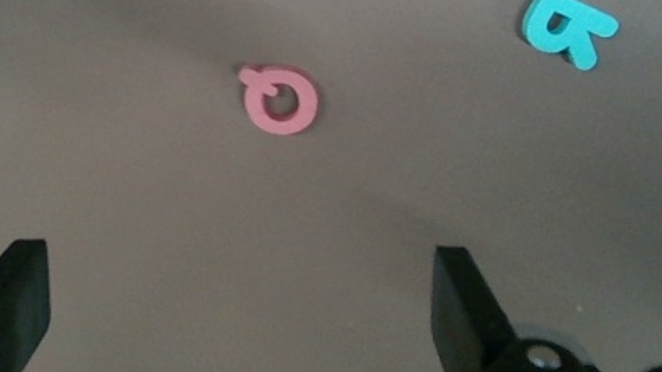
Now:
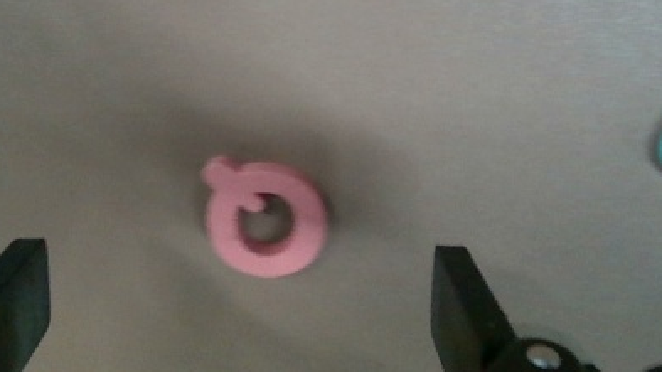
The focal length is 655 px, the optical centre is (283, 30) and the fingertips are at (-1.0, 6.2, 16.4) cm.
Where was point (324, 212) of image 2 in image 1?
[317, 92]
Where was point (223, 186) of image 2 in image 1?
[251, 82]
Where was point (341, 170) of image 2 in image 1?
[324, 65]
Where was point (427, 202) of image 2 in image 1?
[382, 78]
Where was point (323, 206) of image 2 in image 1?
[316, 88]
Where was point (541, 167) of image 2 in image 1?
[449, 48]
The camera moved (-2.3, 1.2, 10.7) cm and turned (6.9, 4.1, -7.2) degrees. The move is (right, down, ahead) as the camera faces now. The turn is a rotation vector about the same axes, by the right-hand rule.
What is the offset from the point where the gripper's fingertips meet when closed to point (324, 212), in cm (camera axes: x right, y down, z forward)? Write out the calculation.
Match in image 1: (317, 92)
Lens distortion: small
Without the rotation = (317, 92) rotated by (-6.9, -4.1, 7.2) degrees = (257, 174)
Disparity in x = 257 - 324 = -67 px
Pixels from centre = 257 - 283 = -26 px
Depth = (focal length * move right - pixels from centre * move ahead) / disparity = (655 * (-2.3) - (-26) * 10.7) / (-67) = (-1506.5 - (-278.2)) / (-67) = -1228.3 / (-67) = 18.3 cm
Right of the camera = (x - centre x) * depth / focal length = (324 - 283) * 18.3 / 655 = 1.1 cm
Down from the camera = (y - centre y) * depth / focal length = (212 - 30) * 18.3 / 655 = 5.1 cm
From the fingertips = (right, down, depth) - fingertips = (1.1, 5.1, 18.3) - (-1.0, 6.2, 16.4) = (2.1, -1.1, 1.9) cm
Would the fingertips close on that exact spot? no
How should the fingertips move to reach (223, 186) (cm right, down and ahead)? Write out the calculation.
Match in image 1: (251, 82)
Lens distortion: small, but there's too little parallax to triangulate reliably
Estimated depth ~ 18.0 cm
Right of the camera = (x - centre x) * depth / focal length = (223 - 283) * 18.0 / 655 = -1.6 cm
Down from the camera = (y - centre y) * depth / focal length = (186 - 30) * 18.0 / 655 = 4.3 cm
From the fingertips = (right, down, depth) - fingertips = (-1.6, 4.3, 18.0) - (-1.0, 6.2, 16.4) = (-0.6, -1.9, 1.6) cm
Would the fingertips close on that exact spot? no
